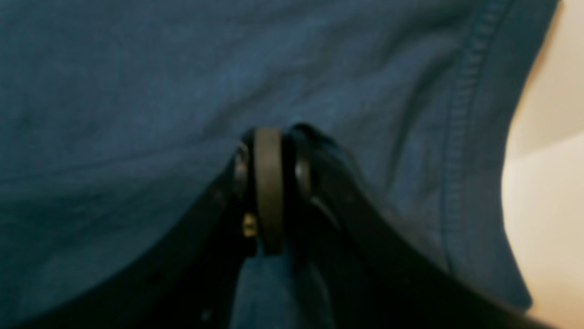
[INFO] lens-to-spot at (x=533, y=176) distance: 13.7 cm
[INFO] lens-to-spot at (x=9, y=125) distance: 11.7 cm
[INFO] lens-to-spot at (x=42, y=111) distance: 11.9 cm
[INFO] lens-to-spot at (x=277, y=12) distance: 12.7 cm
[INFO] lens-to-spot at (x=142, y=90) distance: 12.2 cm
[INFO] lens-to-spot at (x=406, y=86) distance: 12.1 cm
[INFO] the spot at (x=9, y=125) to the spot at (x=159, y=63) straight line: 6.5 cm
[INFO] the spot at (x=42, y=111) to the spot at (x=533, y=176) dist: 21.2 cm
